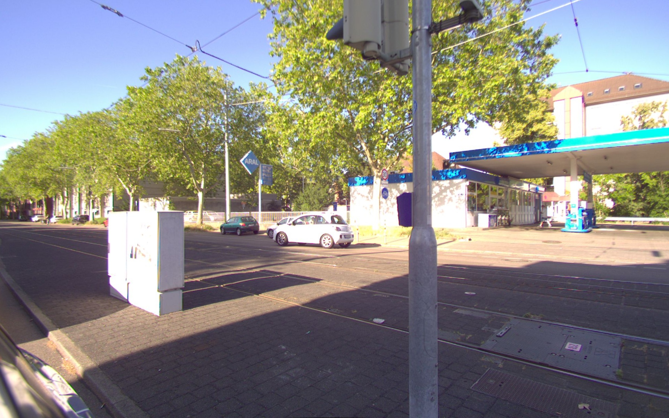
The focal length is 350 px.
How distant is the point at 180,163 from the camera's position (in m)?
34.4

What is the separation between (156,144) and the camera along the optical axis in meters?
29.6

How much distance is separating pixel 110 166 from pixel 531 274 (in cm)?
4601

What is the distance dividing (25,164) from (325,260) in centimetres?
7386

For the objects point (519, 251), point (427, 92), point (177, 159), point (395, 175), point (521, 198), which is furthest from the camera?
point (521, 198)

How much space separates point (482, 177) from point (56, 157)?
6005cm

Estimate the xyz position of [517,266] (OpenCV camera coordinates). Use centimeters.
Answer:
(487, 149, 902)

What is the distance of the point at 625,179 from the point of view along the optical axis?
1698 inches

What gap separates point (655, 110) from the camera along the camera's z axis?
137 ft

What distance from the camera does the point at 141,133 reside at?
3264 cm

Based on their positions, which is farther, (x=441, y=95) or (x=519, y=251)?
(x=519, y=251)

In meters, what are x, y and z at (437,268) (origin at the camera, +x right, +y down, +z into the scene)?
(2.65, 1.46, 8.54)

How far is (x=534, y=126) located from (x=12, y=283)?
2219 inches

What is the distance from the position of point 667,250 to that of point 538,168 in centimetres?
1550

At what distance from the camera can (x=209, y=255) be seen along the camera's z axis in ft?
38.0

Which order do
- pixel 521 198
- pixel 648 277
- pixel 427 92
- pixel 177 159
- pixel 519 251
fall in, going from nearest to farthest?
pixel 427 92 < pixel 648 277 < pixel 519 251 < pixel 177 159 < pixel 521 198

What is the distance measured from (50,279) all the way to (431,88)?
356 inches

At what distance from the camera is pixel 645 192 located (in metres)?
41.6

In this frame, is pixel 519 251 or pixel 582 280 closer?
pixel 582 280

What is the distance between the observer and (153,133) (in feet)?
95.6

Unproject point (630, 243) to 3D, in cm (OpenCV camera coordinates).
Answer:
(1290, 148, 1490)

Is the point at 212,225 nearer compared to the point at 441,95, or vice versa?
the point at 441,95

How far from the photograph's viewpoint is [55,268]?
30.4 feet
